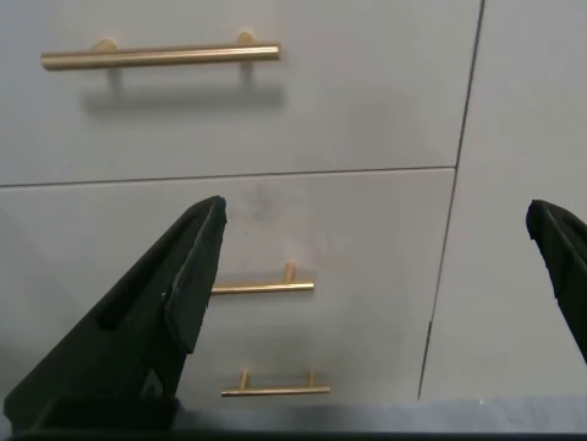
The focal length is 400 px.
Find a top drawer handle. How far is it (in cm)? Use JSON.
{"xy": [105, 56], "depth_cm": 26.0}
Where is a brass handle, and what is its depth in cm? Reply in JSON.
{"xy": [245, 391], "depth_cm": 59.4}
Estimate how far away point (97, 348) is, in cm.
7.1
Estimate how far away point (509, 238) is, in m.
0.444
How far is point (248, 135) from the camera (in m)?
0.330
